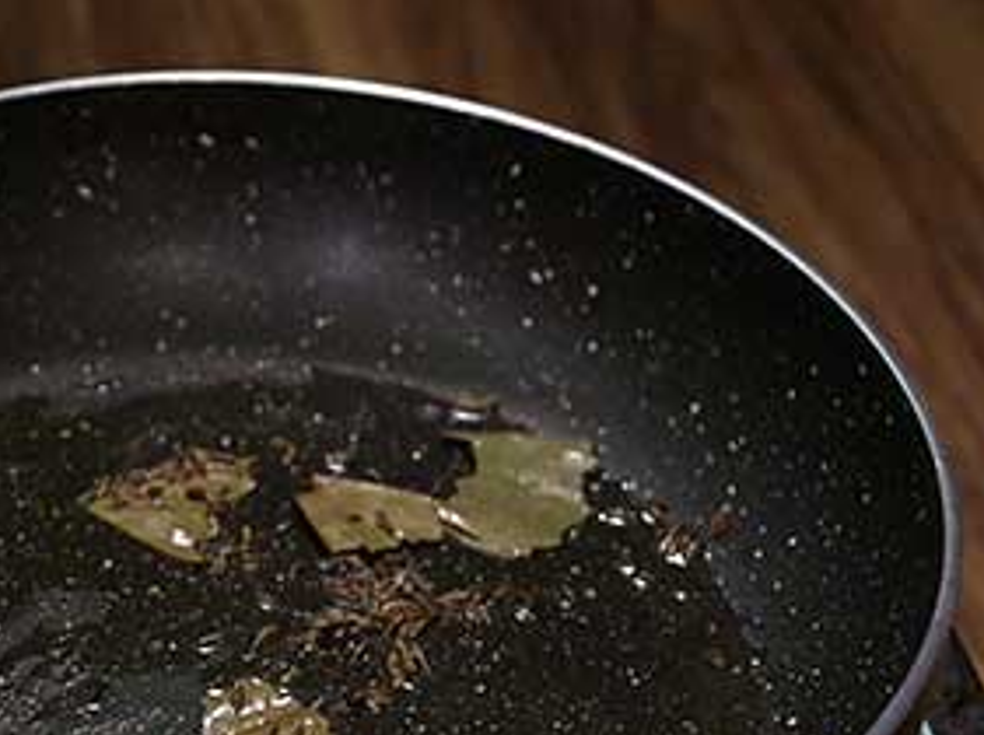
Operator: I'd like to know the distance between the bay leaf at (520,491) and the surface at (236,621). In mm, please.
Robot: about 73 mm
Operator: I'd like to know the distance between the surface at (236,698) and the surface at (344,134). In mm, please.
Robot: about 153 mm
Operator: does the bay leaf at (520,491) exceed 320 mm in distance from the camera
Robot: yes
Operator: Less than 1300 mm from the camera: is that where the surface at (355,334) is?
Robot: yes
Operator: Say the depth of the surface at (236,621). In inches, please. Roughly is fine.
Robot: about 26 in
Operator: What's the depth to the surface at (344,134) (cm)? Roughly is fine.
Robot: about 74 cm
